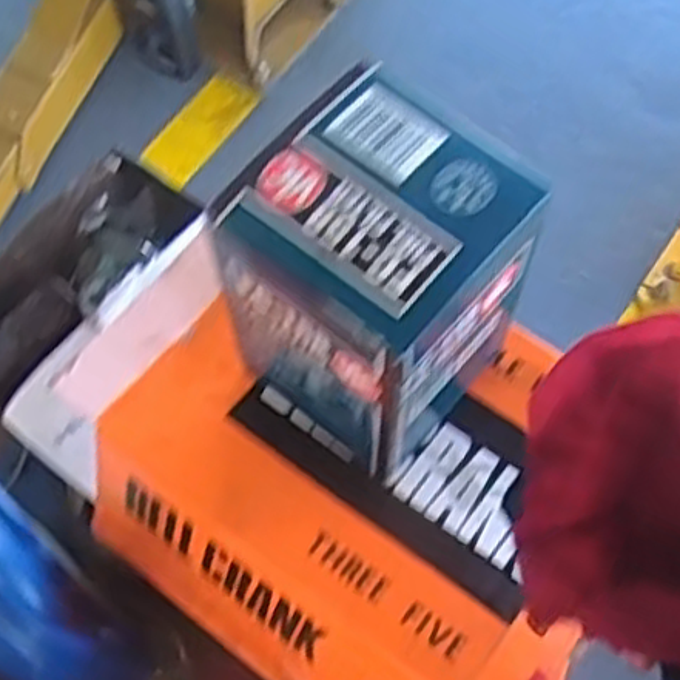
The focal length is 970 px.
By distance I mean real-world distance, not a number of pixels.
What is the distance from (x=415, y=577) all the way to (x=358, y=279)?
173 mm

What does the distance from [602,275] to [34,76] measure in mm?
1014

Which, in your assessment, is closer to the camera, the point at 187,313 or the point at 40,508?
the point at 187,313

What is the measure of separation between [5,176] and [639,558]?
1.468 meters

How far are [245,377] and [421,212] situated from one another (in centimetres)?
17.2

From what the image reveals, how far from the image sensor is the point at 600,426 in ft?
1.186

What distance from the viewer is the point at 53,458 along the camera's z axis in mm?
578

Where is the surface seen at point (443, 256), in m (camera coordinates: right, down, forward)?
(0.040, -0.031, 0.378)

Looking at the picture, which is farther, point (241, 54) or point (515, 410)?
point (241, 54)

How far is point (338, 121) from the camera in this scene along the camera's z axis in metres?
0.409

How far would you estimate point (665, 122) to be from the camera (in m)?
1.737

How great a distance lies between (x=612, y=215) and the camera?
5.461 feet

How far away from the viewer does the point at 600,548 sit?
36.4cm

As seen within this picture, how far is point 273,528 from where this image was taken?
1.590 feet

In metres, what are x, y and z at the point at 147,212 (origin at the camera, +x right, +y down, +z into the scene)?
(-0.141, -0.092, 0.734)

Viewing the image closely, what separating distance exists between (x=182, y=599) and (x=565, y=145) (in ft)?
4.438

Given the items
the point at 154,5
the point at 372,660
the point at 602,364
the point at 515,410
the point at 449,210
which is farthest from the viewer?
the point at 154,5

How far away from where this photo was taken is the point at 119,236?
72.4 centimetres

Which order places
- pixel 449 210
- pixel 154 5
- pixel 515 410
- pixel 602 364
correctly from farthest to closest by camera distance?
pixel 154 5 → pixel 515 410 → pixel 449 210 → pixel 602 364

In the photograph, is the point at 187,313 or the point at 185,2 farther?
the point at 185,2

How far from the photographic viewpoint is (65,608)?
50.2cm

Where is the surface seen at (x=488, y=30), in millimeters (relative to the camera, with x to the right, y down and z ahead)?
(275, -568, 1871)

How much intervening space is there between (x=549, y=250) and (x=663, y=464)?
131.7 cm
